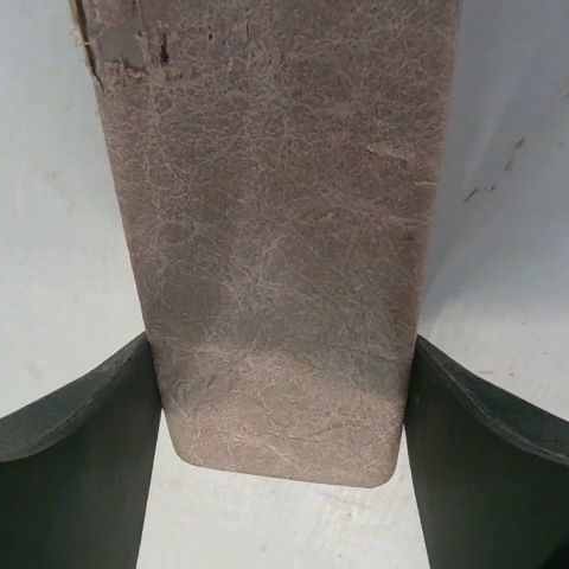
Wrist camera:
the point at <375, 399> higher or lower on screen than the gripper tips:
lower
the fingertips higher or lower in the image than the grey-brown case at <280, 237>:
lower
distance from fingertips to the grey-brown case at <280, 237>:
53 mm
